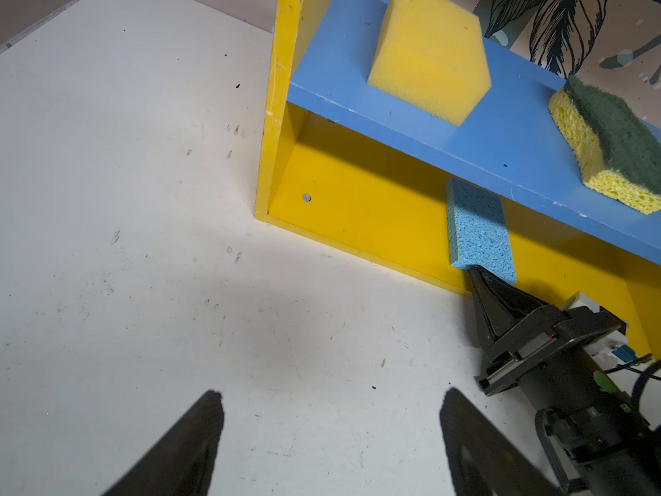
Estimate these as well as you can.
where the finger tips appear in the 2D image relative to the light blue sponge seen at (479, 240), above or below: below
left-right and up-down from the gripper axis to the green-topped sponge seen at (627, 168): 0.204 metres right, 0.045 metres up
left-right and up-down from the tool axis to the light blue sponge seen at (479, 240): 0.171 metres right, 0.055 metres down
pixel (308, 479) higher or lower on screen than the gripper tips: lower
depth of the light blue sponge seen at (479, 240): 0.321 metres
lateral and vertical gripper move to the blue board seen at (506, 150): 0.126 metres right, 0.053 metres up
